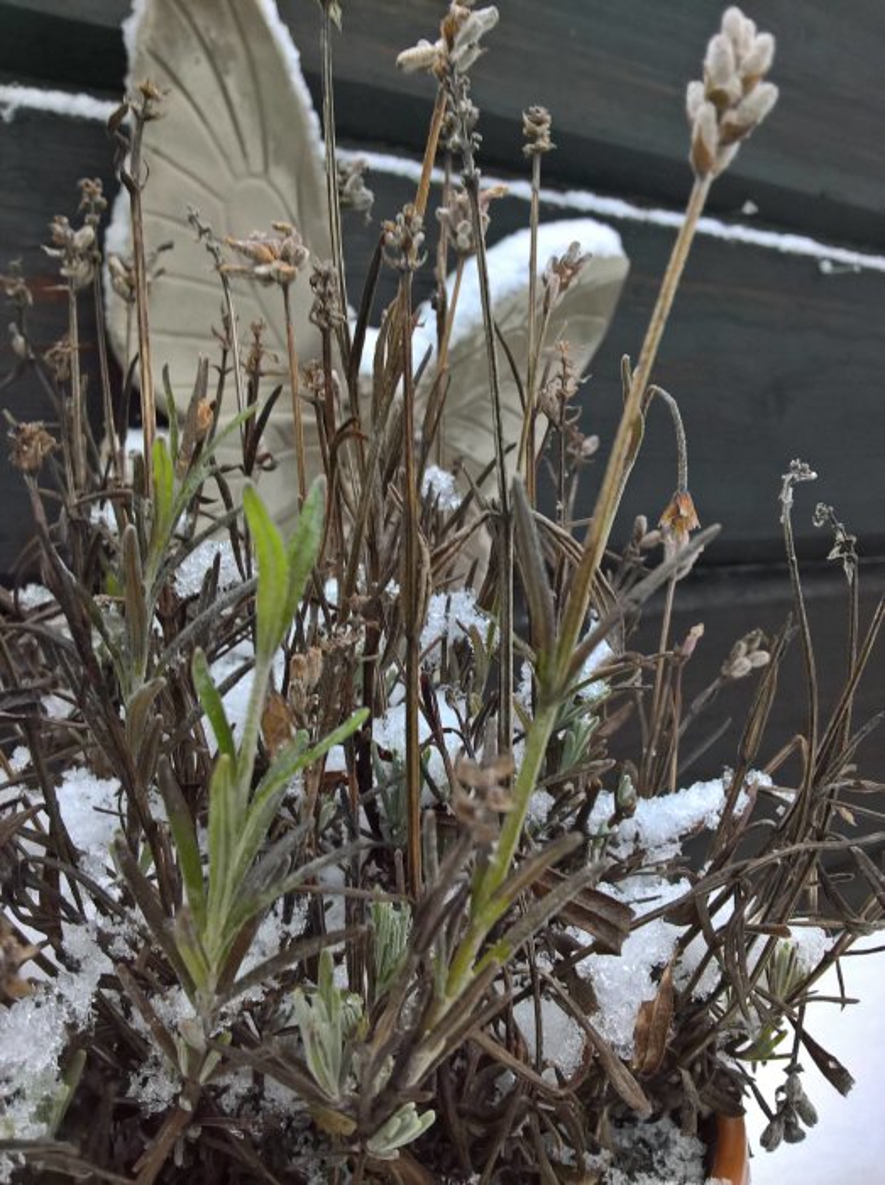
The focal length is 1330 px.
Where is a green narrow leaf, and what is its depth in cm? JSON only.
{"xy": [280, 786], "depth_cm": 24.5}
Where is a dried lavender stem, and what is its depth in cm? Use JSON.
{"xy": [410, 601], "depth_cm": 28.5}
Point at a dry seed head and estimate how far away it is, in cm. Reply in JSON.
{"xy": [269, 254], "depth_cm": 32.1}
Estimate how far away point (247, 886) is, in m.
0.254
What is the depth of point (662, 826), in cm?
40.2
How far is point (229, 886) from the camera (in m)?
0.249
